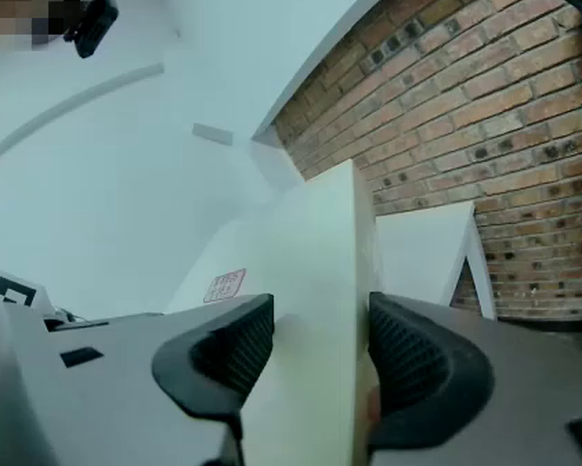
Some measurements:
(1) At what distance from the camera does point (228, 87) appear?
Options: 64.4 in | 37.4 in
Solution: 37.4 in
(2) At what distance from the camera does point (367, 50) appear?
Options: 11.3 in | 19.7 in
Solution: 19.7 in
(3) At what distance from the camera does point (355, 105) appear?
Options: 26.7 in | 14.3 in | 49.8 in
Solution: 26.7 in
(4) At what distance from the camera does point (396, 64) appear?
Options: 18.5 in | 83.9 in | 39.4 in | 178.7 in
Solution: 18.5 in
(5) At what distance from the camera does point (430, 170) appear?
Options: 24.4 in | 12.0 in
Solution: 24.4 in
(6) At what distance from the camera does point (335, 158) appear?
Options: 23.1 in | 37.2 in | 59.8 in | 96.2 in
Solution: 37.2 in
